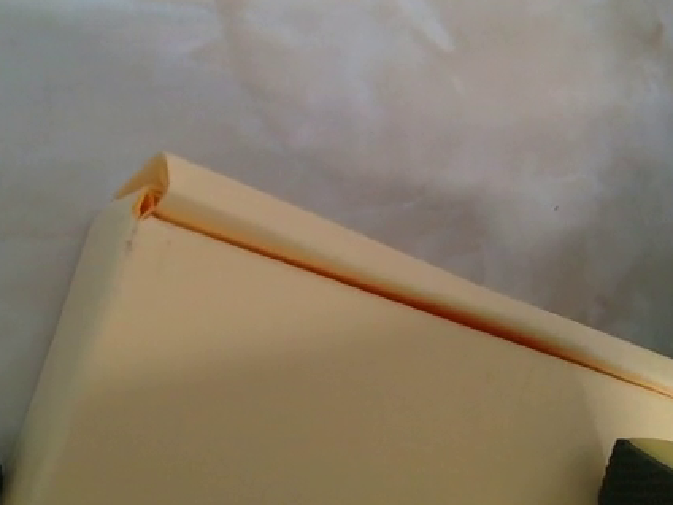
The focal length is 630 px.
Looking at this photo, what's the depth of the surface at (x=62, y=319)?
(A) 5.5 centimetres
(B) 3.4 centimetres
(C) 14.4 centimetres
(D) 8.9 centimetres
D
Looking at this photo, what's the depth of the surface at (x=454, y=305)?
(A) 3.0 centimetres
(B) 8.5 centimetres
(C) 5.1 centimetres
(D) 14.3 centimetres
B
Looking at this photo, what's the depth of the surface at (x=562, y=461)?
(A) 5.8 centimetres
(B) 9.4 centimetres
B
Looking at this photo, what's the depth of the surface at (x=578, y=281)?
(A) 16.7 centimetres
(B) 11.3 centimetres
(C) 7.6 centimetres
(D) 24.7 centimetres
A
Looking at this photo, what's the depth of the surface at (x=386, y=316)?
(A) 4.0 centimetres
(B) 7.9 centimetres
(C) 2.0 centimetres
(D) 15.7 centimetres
B
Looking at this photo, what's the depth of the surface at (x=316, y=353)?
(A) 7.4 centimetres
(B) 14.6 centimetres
A
